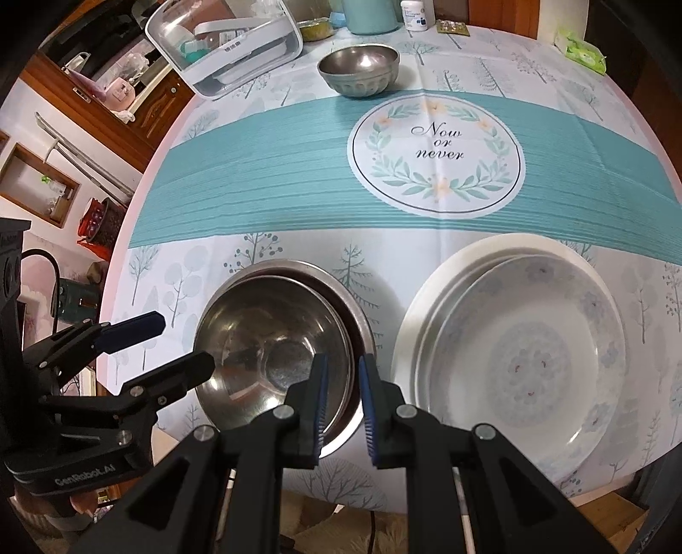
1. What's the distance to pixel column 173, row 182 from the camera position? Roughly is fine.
~14 inches
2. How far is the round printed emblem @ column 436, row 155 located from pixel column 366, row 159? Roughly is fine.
~3 inches
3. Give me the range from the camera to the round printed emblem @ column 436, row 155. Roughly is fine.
~9 inches
